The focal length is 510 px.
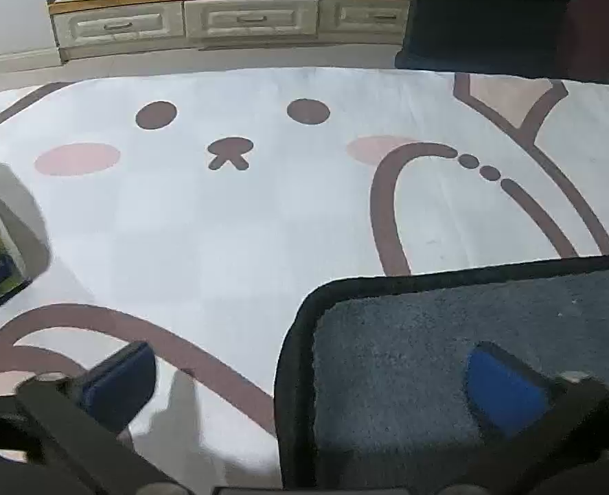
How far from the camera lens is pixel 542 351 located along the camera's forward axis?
18.0cm

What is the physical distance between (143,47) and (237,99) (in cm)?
165.7

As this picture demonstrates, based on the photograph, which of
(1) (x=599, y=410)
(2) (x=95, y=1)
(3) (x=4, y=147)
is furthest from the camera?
(2) (x=95, y=1)

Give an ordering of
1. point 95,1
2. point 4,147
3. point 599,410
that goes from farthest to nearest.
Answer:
point 95,1 > point 4,147 > point 599,410

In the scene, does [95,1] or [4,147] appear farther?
[95,1]

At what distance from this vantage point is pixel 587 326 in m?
0.188

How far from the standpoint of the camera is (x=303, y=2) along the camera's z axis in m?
1.645

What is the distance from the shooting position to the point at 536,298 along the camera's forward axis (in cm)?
19.7

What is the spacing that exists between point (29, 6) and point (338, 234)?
72.47 inches

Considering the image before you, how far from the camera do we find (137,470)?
0.222ft

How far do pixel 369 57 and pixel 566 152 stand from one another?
159.4 cm

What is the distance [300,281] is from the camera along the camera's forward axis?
0.208 metres

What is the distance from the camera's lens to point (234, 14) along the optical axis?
165.6 centimetres

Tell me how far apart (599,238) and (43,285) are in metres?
0.265

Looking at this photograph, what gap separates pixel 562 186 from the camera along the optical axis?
0.841ft

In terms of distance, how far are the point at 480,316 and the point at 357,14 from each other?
5.678ft

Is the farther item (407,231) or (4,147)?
(4,147)

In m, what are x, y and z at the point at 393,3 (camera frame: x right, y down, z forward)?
(0.315, -0.868, 1.662)

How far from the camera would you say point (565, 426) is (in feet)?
0.249

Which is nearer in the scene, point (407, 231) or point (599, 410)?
point (599, 410)

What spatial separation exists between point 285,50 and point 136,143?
1630 millimetres

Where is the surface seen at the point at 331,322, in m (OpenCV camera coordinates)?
(0.010, 0.027, 0.184)

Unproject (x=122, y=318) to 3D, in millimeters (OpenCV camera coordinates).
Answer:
(-72, 28, 192)
